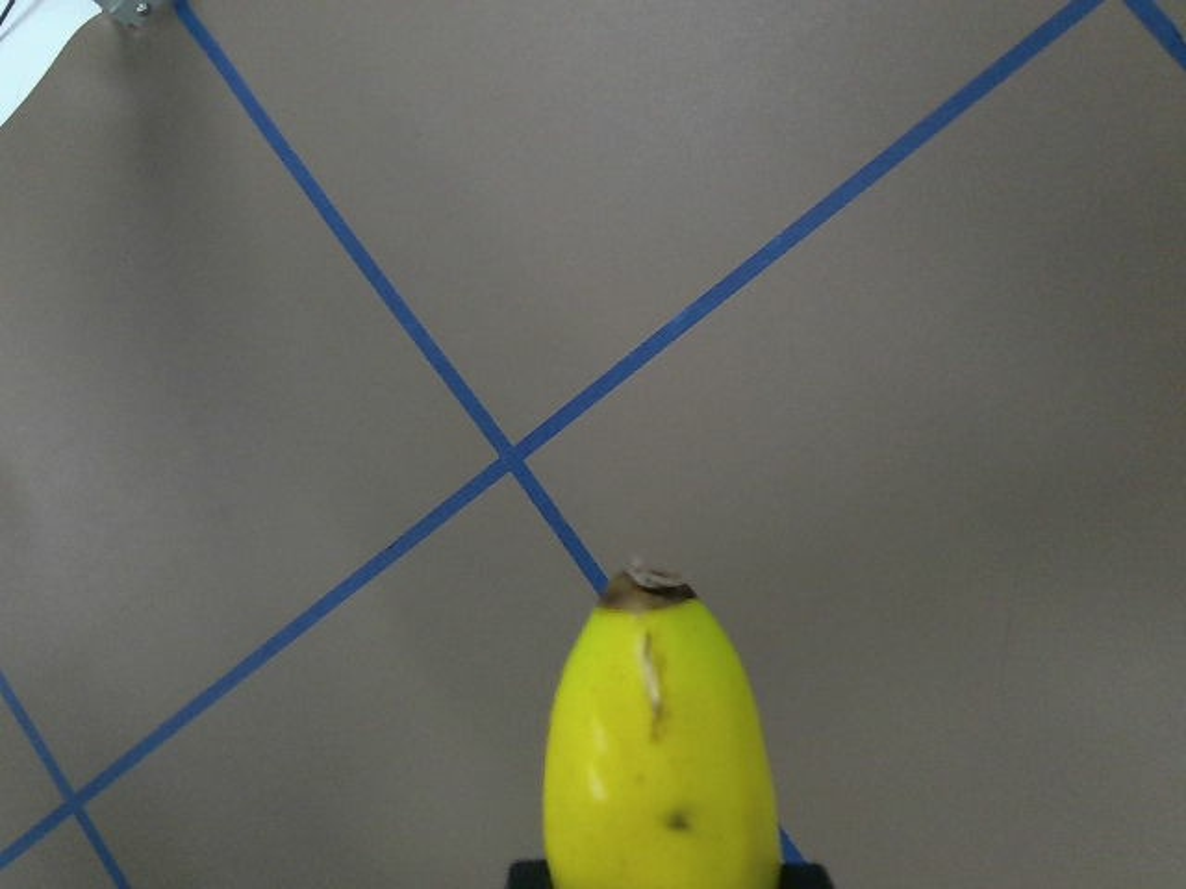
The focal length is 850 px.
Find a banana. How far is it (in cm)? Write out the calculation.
Pixel: (656, 769)
Endpoints: (549, 727), (760, 727)
Size in the image = 760 - 549 = 211 px
True size ≈ 3.6 cm
Depth = focal length · true size / size in the image = 850 · 3.6 / 211 = 14.5 cm
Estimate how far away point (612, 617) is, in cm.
14.8
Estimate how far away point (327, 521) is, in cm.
52.7
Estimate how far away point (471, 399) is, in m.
0.50
